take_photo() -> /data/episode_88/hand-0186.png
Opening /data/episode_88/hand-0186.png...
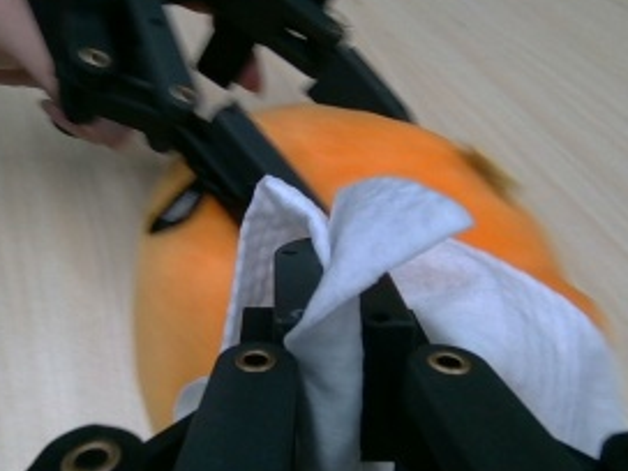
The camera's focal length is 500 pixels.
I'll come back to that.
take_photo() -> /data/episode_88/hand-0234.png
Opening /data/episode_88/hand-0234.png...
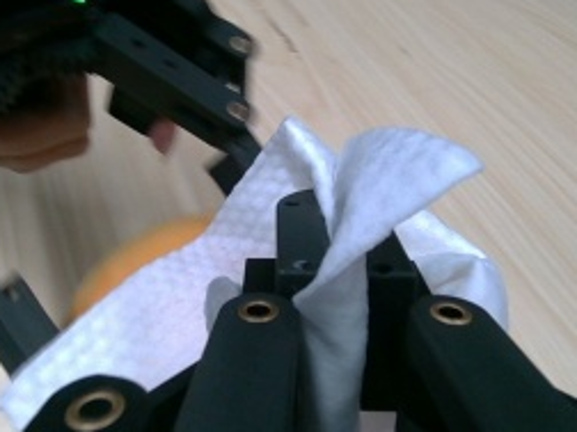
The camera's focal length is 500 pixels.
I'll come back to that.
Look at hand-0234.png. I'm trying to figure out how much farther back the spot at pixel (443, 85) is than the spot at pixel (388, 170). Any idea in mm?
261 millimeters
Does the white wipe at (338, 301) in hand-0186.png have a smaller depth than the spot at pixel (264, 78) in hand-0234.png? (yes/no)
Yes
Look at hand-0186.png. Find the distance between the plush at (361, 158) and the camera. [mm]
136 millimeters
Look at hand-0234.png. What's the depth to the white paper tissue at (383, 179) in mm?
88 millimeters
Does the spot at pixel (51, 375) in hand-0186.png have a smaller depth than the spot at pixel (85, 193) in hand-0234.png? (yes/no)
Yes
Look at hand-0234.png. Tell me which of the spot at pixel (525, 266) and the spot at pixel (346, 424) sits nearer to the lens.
The spot at pixel (346, 424)
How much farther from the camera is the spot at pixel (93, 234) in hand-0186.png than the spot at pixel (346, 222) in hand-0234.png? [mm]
148 millimeters
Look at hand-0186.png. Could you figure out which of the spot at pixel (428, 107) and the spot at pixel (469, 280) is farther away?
The spot at pixel (428, 107)
